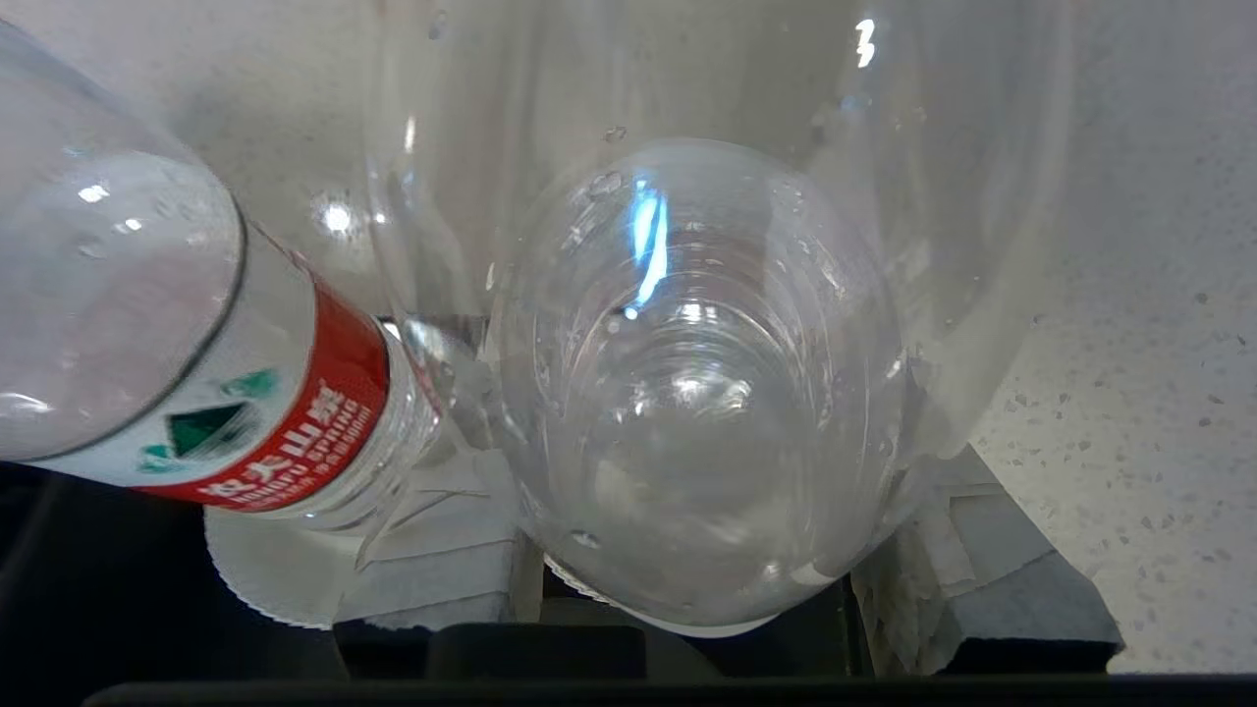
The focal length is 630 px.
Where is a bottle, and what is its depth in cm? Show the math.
Position in the image: (207, 386)
Opposite edges: (53, 469), (236, 204)
Span in pixels = √((236 − 53)² + (469 − 204)²) = 322 px
True span ≈ 5.7 cm
Distance from the camera = focal length × true span ÷ span in pixels = 630 × 5.7 ÷ 322 = 11.2 cm
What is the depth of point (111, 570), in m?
0.181
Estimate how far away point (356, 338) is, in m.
0.156
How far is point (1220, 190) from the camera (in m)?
0.228
